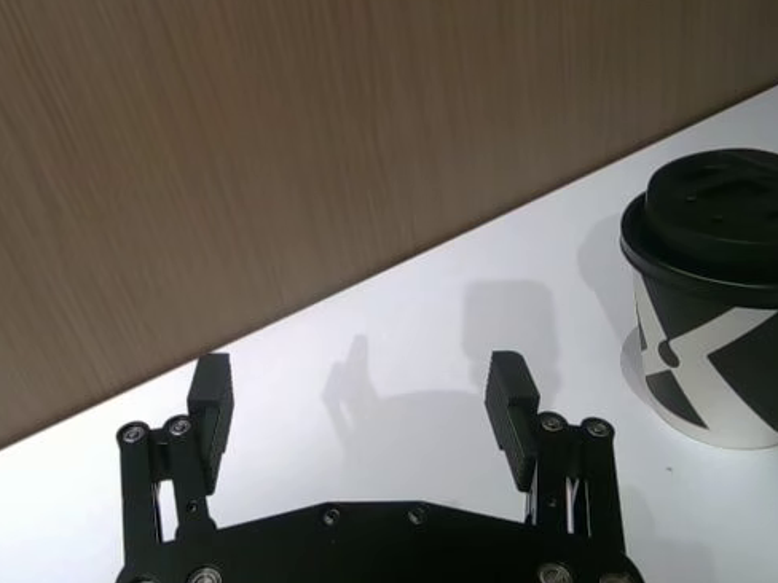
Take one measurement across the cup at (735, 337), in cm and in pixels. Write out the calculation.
True size ≈ 12.7 cm
Edges: (735, 150), (735, 446)
Apparent size = 446 - 150 = 296 px
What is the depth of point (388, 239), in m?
0.451
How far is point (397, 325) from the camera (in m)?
0.390
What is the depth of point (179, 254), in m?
0.383
